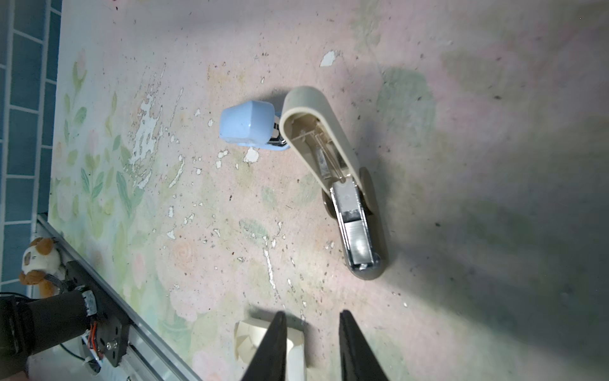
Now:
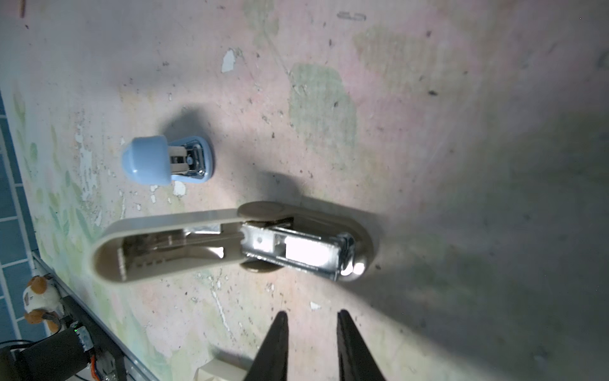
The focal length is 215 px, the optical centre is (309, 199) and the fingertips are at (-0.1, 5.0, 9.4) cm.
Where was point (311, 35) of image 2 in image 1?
[406, 49]
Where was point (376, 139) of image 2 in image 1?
[450, 126]
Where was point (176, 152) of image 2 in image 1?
[276, 120]
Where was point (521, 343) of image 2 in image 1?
[552, 282]
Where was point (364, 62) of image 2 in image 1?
[447, 72]
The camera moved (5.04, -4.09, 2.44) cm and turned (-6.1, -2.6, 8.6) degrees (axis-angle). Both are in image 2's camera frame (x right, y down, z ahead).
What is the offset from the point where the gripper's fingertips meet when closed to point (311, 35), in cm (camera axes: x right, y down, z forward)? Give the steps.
Same point in image 1: (406, 49)
Lens distortion: small
Corrected for the turn = (406, 49) rotated by (6.1, 2.6, -8.6) degrees = (399, -7)
Disparity in x = 399 - 311 = 88 px
Pixels from centre = 399 - 309 = 90 px
Depth = (focal length * move right - pixels from centre * move ahead) / disparity = (215 * 5.04 - 90 * 2.44) / 88 = (1083.6 - 219.6) / 88 = 864 / 88 = 9.8 cm
Right of the camera: about 0.1 cm
Down from the camera: about -7.0 cm
Offset = (right, down, depth) - fingertips = (0.1, -7.0, 9.8) - (-0.1, 5.0, 9.4) = (0.2, -12.0, 0.4) cm
Between the fingers? no
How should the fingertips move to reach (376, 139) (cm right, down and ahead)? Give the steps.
Same point in image 1: (450, 126)
Lens distortion: small
Corrected for the turn = (450, 126) rotated by (6.1, 2.6, -8.6) degrees = (456, 73)
Disparity in x = 456 - 376 = 80 px
Pixels from centre = 456 - 309 = 147 px
Depth = (focal length * move right - pixels from centre * move ahead) / disparity = (215 * 5.04 - 147 * 2.44) / 80 = (1083.6 - 358.68) / 80 = 724.92 / 80 = 9.1 cm
Right of the camera: about 2.8 cm
Down from the camera: about -2.3 cm
Offset = (right, down, depth) - fingertips = (2.8, -2.3, 9.1) - (-0.1, 5.0, 9.4) = (2.9, -7.3, -0.3) cm
Between the fingers? no
